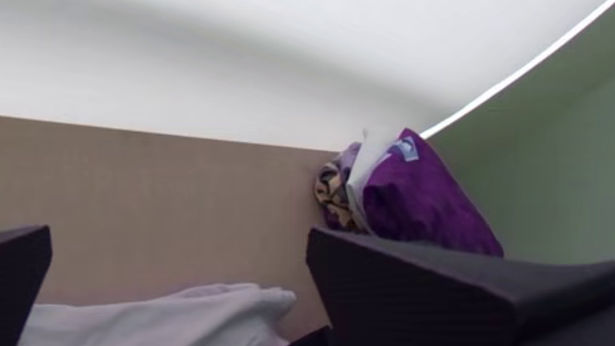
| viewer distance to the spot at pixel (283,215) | 64.7cm |
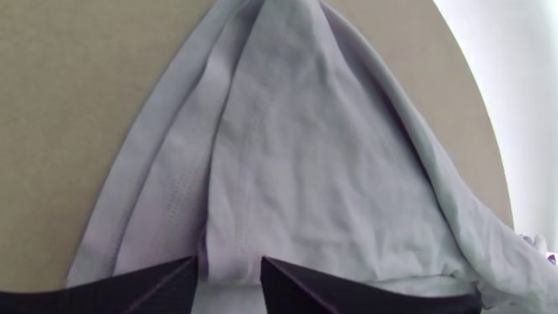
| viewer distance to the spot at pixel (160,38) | 10.9cm |
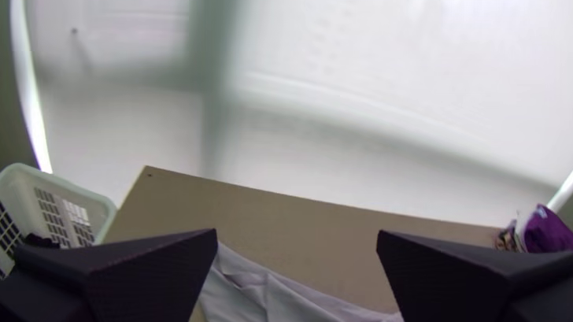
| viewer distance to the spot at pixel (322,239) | 48.6cm |
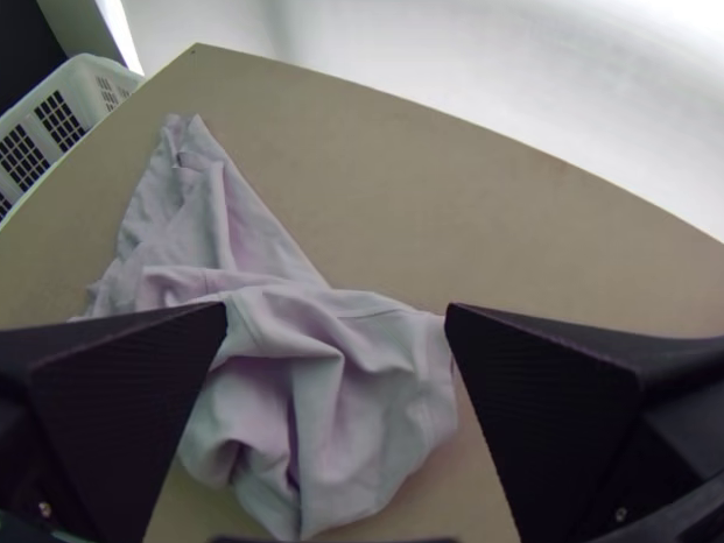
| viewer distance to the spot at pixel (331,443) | 23.0cm |
